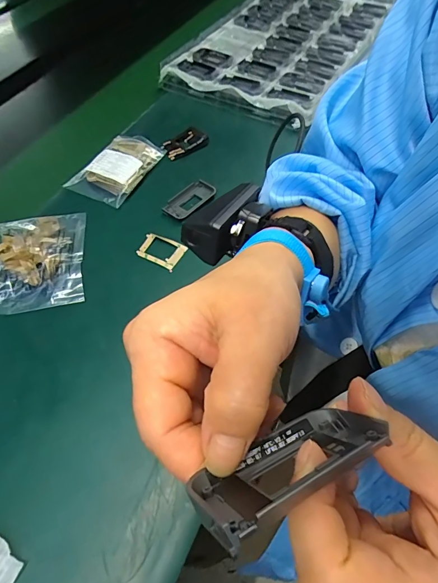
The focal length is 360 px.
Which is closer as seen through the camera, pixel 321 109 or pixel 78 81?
pixel 321 109

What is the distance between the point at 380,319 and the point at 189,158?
39.8 centimetres

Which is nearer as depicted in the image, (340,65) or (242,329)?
(242,329)

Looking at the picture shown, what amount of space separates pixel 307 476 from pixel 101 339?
0.293 m

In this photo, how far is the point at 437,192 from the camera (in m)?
0.211

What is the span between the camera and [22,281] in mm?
408

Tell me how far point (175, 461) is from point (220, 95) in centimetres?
62.6

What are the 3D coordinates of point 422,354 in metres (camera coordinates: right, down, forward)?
(0.128, 0.040, 0.226)

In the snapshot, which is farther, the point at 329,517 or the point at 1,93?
the point at 1,93

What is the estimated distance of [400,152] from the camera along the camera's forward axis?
24.9cm

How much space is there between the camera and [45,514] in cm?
28.9

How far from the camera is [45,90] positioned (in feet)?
2.460

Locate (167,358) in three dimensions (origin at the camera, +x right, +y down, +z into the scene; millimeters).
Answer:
(-21, 27, 145)

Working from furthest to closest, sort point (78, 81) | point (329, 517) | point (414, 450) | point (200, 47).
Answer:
point (78, 81) → point (200, 47) → point (414, 450) → point (329, 517)

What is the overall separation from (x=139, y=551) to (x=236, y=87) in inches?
25.22

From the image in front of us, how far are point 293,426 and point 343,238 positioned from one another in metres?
0.149

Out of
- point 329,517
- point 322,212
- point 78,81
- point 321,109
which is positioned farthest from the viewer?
point 78,81

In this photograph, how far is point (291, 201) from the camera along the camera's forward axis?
0.849 feet

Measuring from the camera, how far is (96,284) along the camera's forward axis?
409 millimetres

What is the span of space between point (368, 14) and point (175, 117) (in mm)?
516

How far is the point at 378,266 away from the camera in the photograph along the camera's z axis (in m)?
0.254

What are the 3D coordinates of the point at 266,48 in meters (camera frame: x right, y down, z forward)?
(0.092, -0.469, 0.692)

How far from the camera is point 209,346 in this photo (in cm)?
14.9
